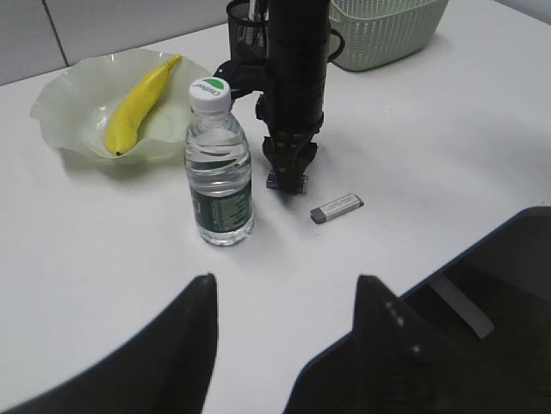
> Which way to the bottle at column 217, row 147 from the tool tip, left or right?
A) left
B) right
A) left
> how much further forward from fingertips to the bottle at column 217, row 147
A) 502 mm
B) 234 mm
B) 234 mm
